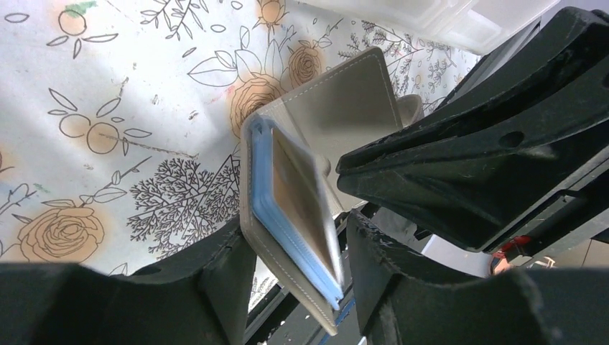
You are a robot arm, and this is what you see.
farther one between the spot at pixel (497, 191) and the spot at pixel (324, 140): the spot at pixel (324, 140)
range to the spot at pixel (444, 298): 1.8 inches
range the spot at pixel (494, 220) to the spot at pixel (444, 298): 4.5 inches
closer to camera (the spot at pixel (71, 80) vs the spot at pixel (375, 70)): the spot at pixel (71, 80)
the spot at pixel (494, 220) depth value: 5.5 inches
the spot at pixel (148, 160) range from camera: 5.4 inches
spatial distance the spot at pixel (71, 80) to the spot at pixel (375, 70): 5.5 inches
